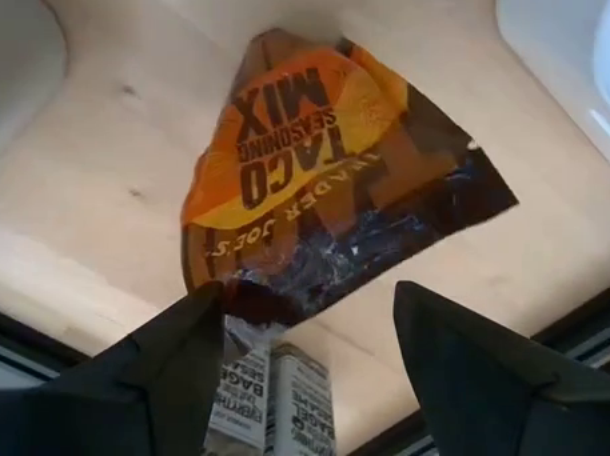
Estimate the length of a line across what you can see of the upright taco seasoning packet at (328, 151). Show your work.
Real size ≈ 7.5 cm
Endpoints: (182, 232), (428, 97)
Size in the image = √((428 − 182)² + (232 − 97)²) = 281 px
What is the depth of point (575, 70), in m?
0.11
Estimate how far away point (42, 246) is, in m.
0.23
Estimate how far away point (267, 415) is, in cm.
21.2
